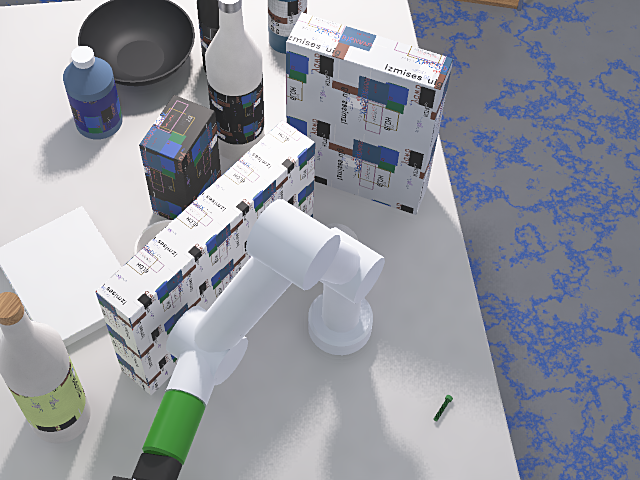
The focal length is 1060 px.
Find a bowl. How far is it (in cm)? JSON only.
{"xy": [139, 39], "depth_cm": 165.5}
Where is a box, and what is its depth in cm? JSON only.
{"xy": [180, 156], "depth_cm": 134.7}
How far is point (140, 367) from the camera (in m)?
1.287
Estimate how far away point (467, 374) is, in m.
1.381
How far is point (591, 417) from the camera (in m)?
2.178
